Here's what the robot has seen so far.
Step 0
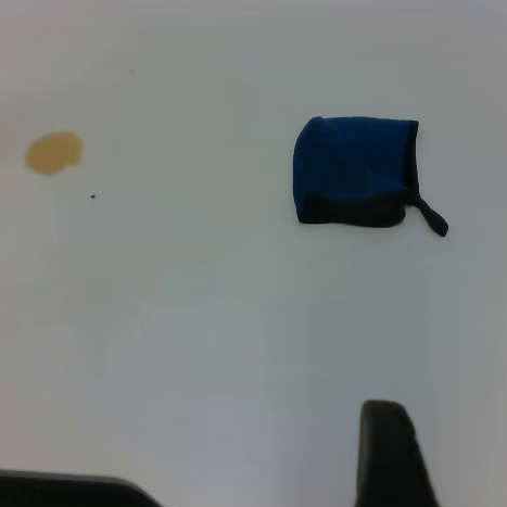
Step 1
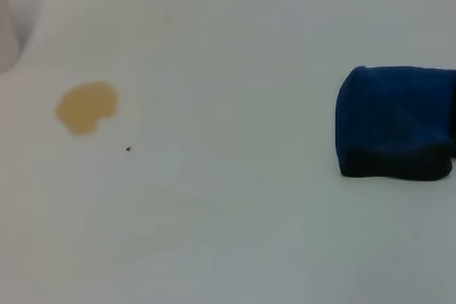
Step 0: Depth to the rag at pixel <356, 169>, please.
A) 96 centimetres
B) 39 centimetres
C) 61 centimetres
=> C
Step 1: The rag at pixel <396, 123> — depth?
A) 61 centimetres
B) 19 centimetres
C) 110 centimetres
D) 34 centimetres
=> A
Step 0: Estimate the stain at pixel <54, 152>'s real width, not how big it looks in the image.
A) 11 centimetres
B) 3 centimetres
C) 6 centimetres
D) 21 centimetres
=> C
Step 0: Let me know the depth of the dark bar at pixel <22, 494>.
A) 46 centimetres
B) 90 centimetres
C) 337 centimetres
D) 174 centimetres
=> A
